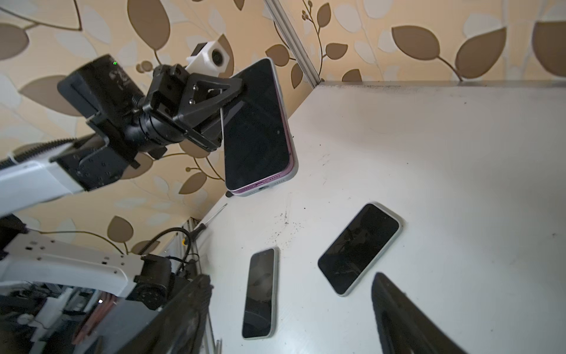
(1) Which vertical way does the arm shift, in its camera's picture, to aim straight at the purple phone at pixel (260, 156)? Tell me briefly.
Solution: Go up.
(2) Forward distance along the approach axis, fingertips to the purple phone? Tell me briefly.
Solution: Something like 4.3 inches.
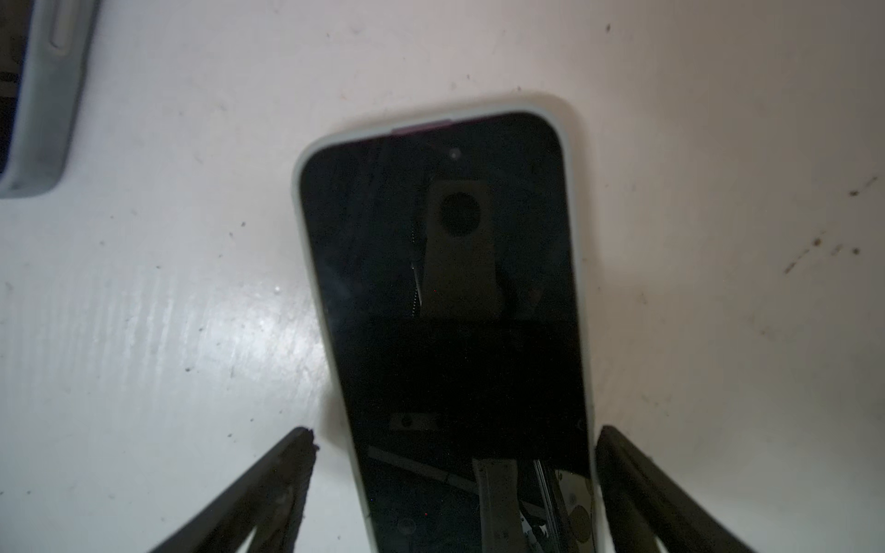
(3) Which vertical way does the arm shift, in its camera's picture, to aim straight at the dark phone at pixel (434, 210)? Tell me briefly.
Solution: Go up.
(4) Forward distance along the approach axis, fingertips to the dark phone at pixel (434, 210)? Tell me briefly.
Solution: Something like 0.9 inches.
